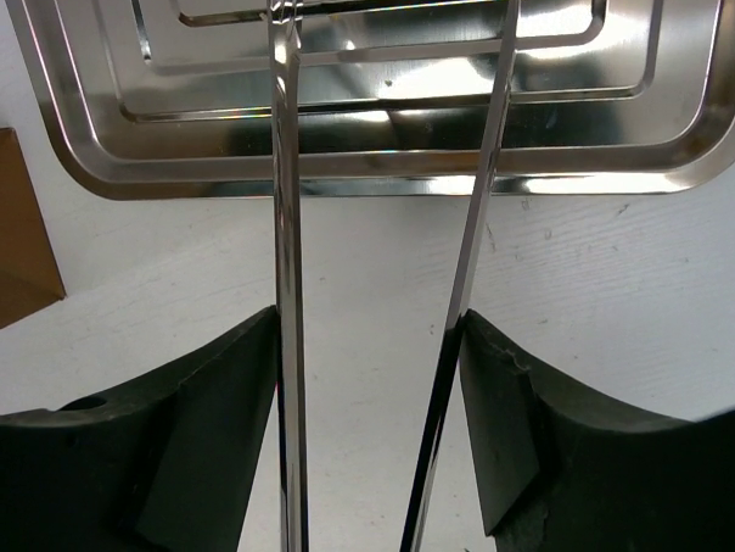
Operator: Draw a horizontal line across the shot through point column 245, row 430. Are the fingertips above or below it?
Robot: above
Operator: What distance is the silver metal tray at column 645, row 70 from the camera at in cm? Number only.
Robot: 20.2
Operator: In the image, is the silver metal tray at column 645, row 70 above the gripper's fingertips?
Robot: yes
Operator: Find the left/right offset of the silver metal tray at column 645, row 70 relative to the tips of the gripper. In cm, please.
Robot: right by 11.5
